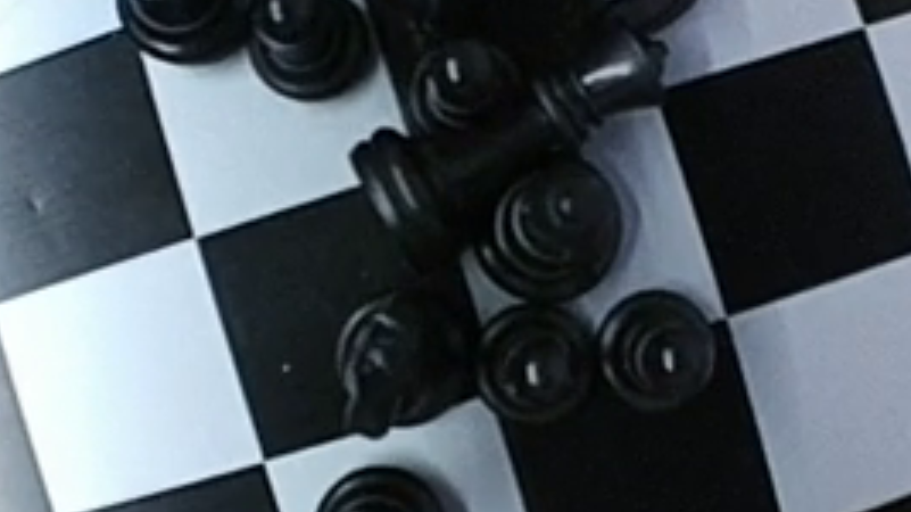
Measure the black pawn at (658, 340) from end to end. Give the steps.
True span ~ 1.5 cm
Endpoints: (658, 291), (658, 411)
Span in pixels = 411 - 291 = 120 px
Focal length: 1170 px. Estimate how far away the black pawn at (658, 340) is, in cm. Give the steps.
Depth = focal length * true span / span in pixels = 1170 * 1.5 / 120 = 14.6 cm
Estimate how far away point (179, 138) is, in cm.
15.8
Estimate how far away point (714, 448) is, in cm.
15.0
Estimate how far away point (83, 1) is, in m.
0.160
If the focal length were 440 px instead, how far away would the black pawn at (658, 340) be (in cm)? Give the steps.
Depth = focal length * true span / span in pixels = 440 * 1.5 / 120 = 5.5 cm
